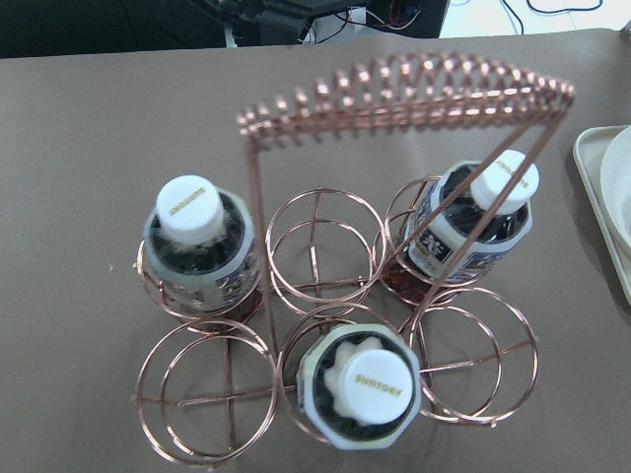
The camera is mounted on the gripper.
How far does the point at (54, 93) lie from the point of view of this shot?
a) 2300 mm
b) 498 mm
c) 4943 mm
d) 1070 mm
b
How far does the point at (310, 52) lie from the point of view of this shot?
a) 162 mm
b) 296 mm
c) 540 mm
c
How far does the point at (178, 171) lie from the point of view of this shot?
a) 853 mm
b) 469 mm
b
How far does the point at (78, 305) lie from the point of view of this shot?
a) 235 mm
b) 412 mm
b
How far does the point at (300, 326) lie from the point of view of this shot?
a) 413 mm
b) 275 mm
a
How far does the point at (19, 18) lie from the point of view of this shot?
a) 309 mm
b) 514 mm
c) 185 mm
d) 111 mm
b
